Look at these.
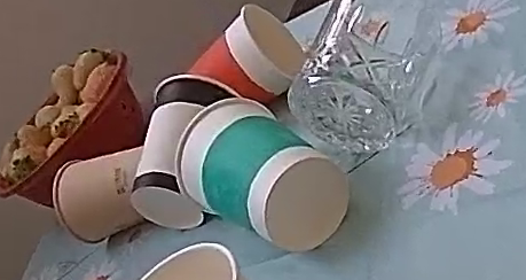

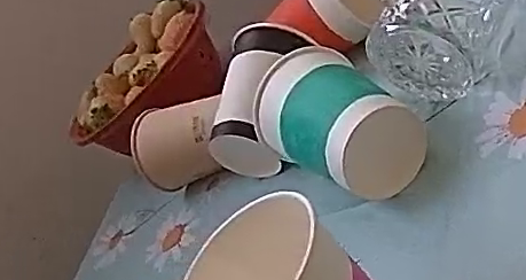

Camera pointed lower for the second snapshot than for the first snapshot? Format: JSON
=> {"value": "yes"}
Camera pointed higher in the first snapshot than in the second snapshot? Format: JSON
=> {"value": "yes"}
